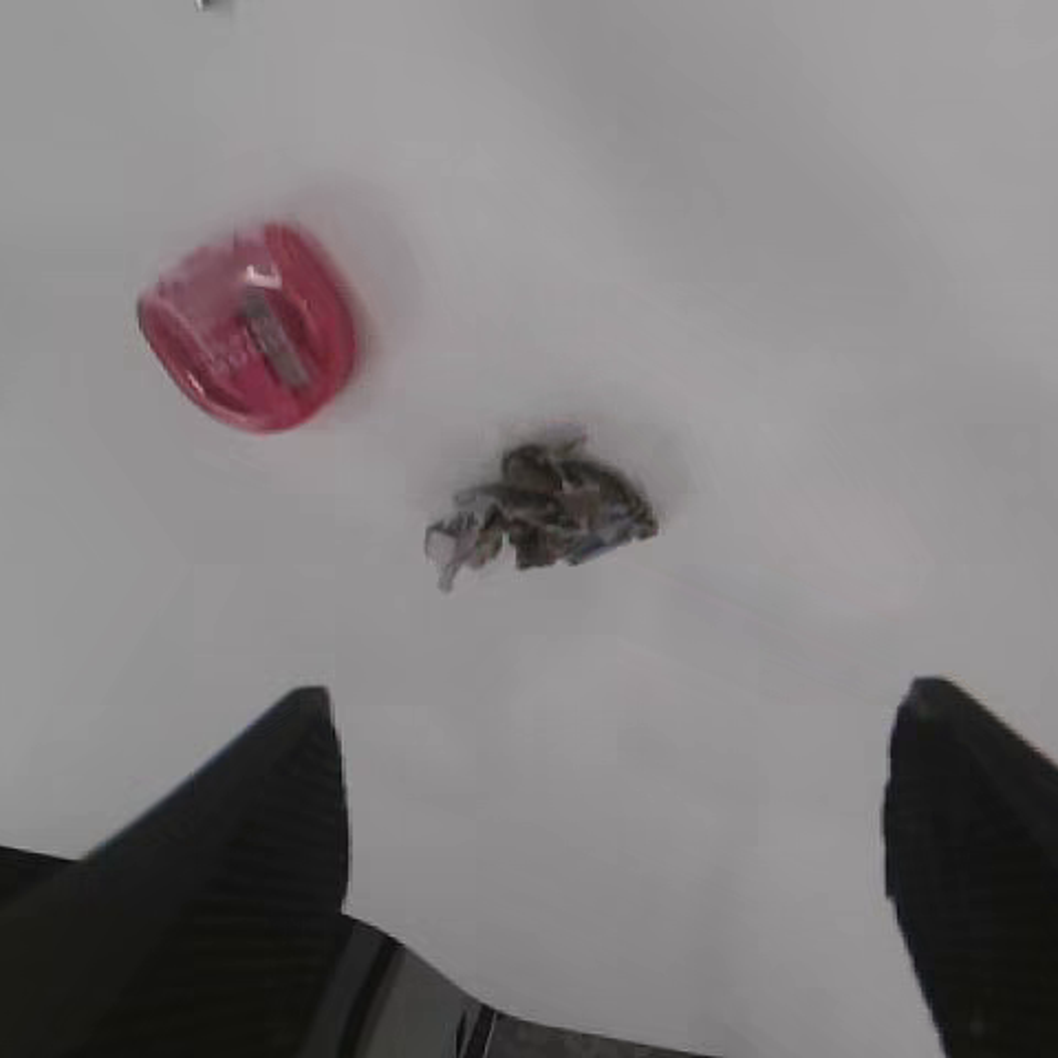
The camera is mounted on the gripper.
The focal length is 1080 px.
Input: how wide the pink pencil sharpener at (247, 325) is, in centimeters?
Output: Around 3.8 centimeters across.
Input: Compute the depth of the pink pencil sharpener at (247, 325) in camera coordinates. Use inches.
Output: 8.6 inches.
